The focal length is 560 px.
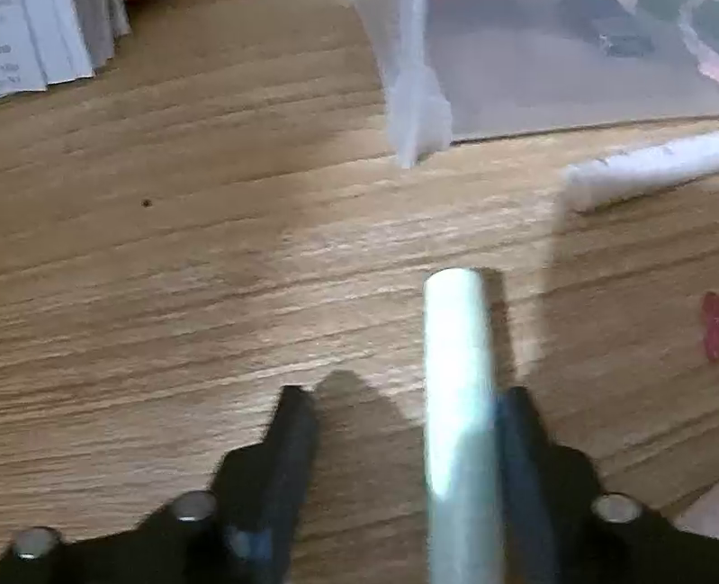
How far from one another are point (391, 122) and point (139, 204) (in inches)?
3.51

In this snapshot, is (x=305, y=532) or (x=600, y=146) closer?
(x=305, y=532)

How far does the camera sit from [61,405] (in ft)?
0.45

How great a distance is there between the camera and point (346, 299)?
0.15 meters

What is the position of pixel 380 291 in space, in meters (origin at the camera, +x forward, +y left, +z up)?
(0.150, -0.006, 0.000)

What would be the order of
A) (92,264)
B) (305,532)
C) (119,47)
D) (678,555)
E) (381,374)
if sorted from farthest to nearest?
(119,47) > (92,264) > (381,374) > (305,532) > (678,555)

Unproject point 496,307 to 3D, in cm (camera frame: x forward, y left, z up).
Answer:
(14.5, -3.6, -0.4)

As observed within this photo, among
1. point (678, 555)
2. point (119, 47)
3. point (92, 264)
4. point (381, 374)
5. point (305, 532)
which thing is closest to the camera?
point (678, 555)

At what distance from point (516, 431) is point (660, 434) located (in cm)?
4.7

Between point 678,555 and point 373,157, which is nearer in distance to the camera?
point 678,555

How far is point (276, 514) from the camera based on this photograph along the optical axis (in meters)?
0.08

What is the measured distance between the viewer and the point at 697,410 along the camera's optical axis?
12.3 centimetres

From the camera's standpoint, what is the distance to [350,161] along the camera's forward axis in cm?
17.8

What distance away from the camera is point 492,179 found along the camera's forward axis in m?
0.17

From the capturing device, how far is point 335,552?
4.46 inches

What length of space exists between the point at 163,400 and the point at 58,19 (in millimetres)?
169

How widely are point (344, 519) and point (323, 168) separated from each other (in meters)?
0.11

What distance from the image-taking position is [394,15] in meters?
0.14

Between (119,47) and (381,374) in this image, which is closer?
(381,374)

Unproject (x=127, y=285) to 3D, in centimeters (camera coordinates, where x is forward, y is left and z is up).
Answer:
(15.6, 7.0, 0.1)

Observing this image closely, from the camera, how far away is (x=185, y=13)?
0.25 metres

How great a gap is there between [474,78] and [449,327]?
76mm

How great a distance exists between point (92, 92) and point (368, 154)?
13.5 cm
